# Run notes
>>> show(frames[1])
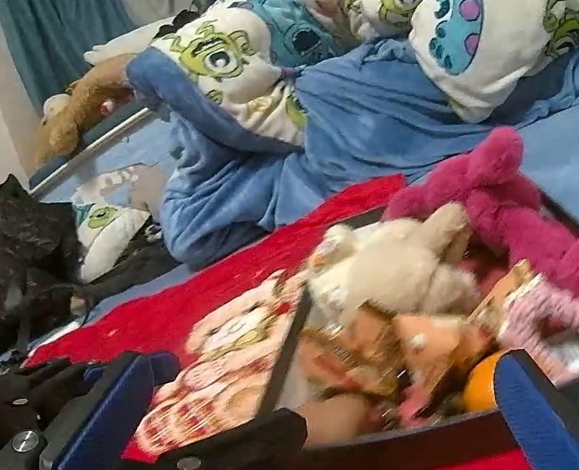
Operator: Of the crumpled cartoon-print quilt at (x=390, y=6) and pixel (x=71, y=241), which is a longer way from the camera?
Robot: Pixel (x=71, y=241)
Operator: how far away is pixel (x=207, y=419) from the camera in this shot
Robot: Approx. 11.5 in
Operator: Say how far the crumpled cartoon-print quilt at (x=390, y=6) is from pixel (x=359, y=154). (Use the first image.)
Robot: Approx. 14.0 in
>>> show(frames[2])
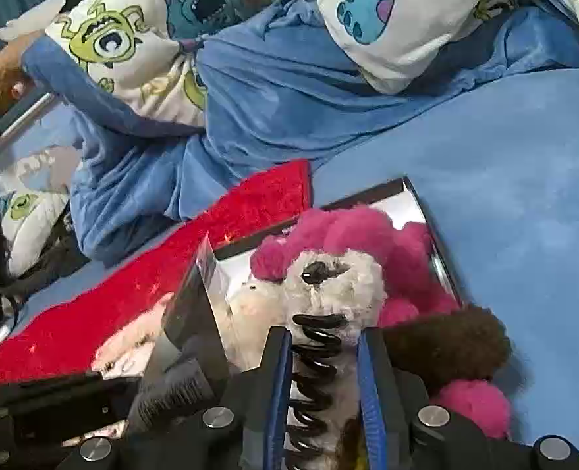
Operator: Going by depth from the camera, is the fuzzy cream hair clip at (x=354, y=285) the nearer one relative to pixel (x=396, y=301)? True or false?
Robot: True
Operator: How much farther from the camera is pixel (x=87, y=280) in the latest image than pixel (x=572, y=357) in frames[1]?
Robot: 26.6 in
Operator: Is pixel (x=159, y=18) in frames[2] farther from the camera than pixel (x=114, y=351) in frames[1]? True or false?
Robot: True
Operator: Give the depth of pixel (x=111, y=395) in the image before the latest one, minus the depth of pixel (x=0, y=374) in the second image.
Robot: -20.3 in
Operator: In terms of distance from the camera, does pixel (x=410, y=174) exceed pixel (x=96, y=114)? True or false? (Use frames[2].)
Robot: False
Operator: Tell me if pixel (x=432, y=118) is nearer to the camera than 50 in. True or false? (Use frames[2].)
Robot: True
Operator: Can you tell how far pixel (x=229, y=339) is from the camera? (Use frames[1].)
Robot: Approx. 16.7 in
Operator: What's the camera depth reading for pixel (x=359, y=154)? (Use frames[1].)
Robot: Approx. 29.5 in
